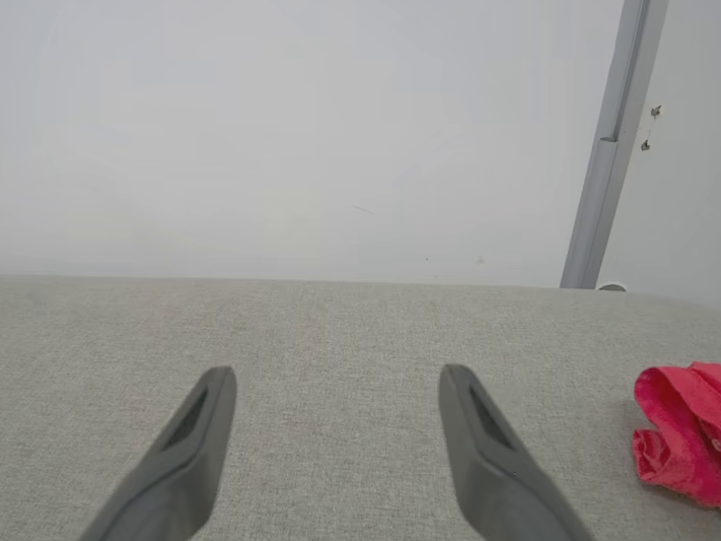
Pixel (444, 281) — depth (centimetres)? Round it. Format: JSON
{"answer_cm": 65}
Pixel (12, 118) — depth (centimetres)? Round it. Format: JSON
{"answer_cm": 56}
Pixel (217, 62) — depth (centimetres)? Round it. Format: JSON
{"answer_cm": 54}
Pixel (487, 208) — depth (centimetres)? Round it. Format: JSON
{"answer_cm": 61}
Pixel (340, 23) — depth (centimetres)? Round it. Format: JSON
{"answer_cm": 53}
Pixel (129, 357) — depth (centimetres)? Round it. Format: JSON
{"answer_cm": 34}
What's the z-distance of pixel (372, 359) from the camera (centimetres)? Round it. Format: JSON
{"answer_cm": 34}
